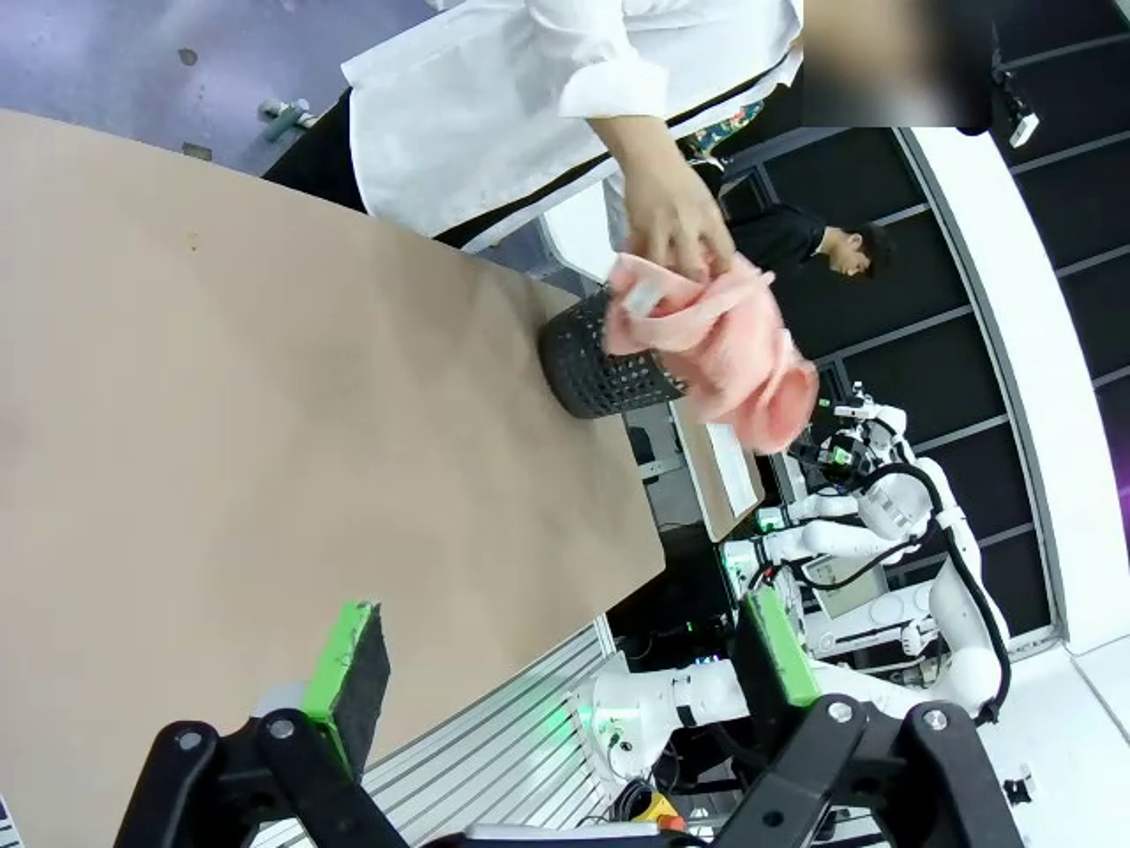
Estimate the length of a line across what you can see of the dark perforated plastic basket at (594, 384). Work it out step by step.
True size ~ 19.7 cm
Edges: (559, 315), (631, 409)
Size in the image = sqrt((631 - 559)**2 + (409 - 315)**2) = 118 px
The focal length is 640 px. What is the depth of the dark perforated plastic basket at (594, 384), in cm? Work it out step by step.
Depth = focal length * true size / size in the image = 640 * 19.7 / 118 = 106.8 cm
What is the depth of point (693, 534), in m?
2.147
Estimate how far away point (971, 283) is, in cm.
372.9
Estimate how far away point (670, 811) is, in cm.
107.0
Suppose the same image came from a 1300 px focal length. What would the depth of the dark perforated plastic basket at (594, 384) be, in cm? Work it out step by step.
Depth = focal length * true size / size in the image = 1300 * 19.7 / 118 = 217.0 cm
